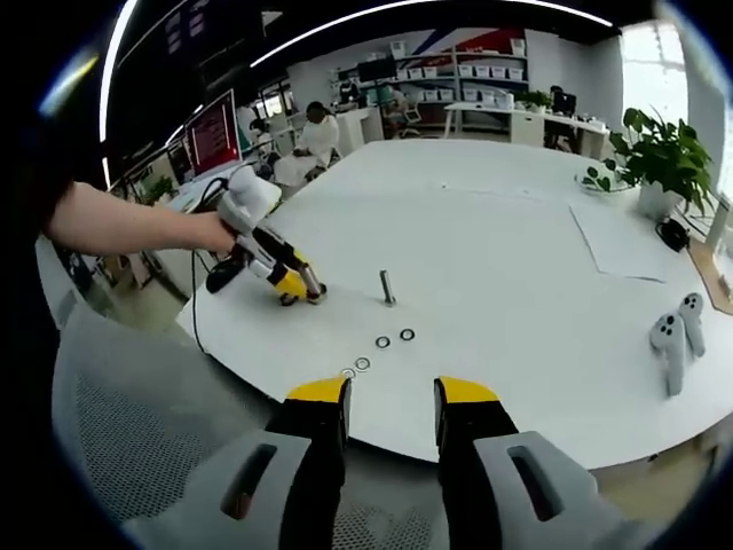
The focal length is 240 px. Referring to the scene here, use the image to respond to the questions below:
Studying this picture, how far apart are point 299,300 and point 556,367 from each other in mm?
389

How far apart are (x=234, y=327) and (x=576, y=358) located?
528 millimetres

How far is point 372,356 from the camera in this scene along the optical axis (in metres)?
0.288

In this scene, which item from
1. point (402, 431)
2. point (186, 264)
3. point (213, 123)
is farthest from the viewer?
point (186, 264)

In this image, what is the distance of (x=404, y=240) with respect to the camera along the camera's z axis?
45.2 centimetres

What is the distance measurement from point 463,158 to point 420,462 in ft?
2.830

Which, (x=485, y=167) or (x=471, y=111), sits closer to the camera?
(x=485, y=167)

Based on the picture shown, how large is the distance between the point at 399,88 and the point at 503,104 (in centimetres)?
326.1

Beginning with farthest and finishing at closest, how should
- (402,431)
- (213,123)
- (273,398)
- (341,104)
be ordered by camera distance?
(341,104)
(213,123)
(273,398)
(402,431)

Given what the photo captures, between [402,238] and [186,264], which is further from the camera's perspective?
[186,264]

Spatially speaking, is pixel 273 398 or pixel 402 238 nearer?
pixel 273 398

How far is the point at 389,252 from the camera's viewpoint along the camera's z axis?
432 mm

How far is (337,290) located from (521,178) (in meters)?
0.615

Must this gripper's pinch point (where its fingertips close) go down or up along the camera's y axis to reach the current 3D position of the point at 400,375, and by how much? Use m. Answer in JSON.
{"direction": "down", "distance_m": 0.064}

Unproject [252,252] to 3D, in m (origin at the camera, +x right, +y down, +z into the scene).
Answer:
(-0.178, -0.027, 0.294)

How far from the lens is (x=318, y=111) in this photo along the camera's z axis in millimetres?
1891

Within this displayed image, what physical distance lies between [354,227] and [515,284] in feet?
1.132

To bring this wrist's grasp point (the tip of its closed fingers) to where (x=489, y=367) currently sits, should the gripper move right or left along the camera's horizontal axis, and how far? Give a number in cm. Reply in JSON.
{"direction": "right", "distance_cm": 11.2}

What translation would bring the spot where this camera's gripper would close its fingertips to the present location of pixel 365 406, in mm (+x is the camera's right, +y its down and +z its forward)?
(-31, 95, 114)

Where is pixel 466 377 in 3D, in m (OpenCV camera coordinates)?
(0.094, 0.119, 0.245)

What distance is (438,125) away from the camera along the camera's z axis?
14.687ft

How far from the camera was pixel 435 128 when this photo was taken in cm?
446.8

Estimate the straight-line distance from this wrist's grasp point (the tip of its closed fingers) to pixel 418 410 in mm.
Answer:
140

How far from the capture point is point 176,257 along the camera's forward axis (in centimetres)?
148.8

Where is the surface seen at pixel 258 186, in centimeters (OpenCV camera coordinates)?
(-15.7, -10.8, 26.1)

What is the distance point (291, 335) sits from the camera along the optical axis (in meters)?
0.332

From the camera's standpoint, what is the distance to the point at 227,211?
0.859 feet
